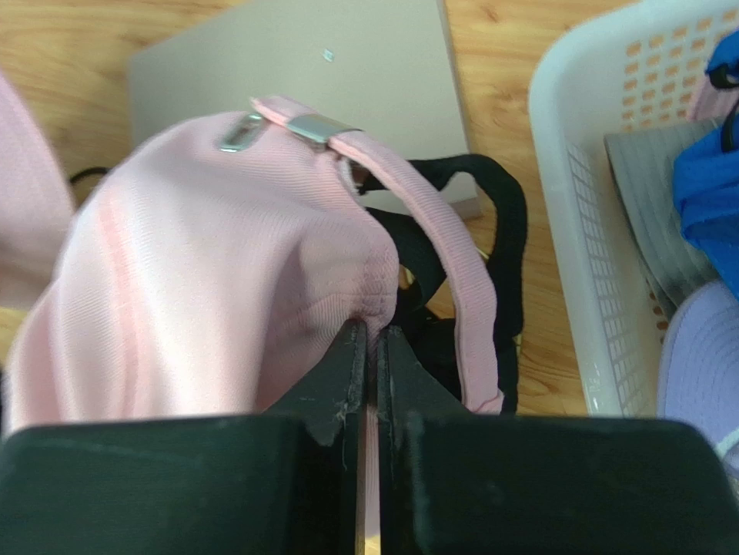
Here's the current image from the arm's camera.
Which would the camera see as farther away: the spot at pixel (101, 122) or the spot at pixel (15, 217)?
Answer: the spot at pixel (101, 122)
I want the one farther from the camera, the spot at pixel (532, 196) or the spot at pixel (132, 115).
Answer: the spot at pixel (132, 115)
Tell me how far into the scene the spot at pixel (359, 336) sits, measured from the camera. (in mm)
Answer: 127 millimetres
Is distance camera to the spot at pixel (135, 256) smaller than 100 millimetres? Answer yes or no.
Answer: no
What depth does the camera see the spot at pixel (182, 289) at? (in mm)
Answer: 133 millimetres
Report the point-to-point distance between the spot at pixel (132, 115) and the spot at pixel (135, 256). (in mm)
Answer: 405 millimetres
